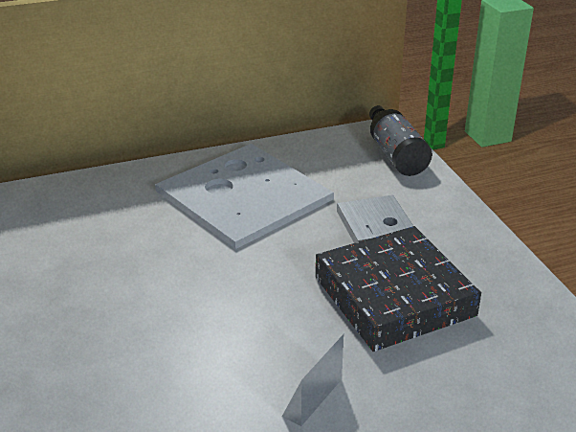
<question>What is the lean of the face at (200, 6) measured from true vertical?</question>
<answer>About 0°.</answer>
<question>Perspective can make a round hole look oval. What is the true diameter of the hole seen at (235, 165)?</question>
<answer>About 4 cm.</answer>
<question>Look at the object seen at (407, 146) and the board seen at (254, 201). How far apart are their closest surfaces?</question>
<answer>About 12 cm.</answer>
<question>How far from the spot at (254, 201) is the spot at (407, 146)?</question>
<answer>About 27 cm.</answer>
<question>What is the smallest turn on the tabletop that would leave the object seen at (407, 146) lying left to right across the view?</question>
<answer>About 74°.</answer>
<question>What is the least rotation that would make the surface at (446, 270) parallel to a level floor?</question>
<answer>About 0°.</answer>
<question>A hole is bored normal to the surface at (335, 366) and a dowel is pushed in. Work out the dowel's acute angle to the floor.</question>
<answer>About 0°.</answer>
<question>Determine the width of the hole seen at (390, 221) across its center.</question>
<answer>About 2 cm.</answer>
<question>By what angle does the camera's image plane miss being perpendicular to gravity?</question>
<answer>About 55°.</answer>
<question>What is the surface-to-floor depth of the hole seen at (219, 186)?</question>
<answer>About 1 cm.</answer>
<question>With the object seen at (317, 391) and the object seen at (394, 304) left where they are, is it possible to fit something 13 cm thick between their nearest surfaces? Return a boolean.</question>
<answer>False</answer>
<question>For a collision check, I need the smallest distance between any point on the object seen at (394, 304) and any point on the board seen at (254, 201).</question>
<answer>About 13 cm.</answer>
